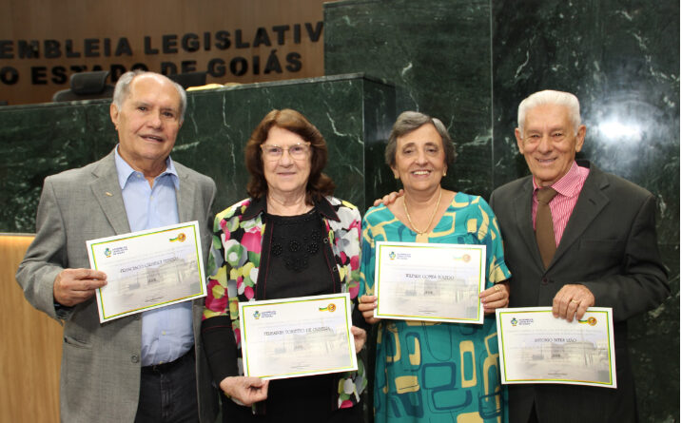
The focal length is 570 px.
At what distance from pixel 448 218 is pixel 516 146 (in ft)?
3.74

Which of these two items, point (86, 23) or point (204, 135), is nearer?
point (204, 135)

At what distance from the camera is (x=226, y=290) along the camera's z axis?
6.29ft

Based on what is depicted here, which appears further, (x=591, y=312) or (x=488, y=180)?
(x=488, y=180)

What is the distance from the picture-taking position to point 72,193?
72.8 inches

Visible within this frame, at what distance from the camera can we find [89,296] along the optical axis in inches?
71.3

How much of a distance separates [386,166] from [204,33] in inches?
173

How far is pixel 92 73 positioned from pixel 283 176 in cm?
232

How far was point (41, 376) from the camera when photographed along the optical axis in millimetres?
3166

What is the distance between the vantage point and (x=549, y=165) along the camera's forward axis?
6.59 feet

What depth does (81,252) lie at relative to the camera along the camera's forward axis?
183cm

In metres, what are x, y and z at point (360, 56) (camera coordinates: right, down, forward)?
(0.10, -0.85, 3.13)

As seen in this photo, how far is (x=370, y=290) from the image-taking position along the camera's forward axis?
200cm

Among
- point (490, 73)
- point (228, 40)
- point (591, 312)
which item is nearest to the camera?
point (591, 312)

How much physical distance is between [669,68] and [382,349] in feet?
6.45

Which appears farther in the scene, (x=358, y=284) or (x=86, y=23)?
(x=86, y=23)

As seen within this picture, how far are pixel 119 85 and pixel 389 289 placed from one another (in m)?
1.18

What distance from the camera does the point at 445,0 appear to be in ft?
9.72

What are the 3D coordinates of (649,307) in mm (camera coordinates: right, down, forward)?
(1037, 323, 1930)

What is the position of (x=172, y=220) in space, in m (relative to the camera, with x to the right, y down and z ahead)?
(-0.59, 0.03, 1.99)

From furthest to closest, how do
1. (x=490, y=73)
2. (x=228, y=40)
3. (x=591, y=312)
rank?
(x=228, y=40) → (x=490, y=73) → (x=591, y=312)

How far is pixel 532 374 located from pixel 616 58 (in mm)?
1769

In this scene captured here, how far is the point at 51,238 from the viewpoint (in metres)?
1.83
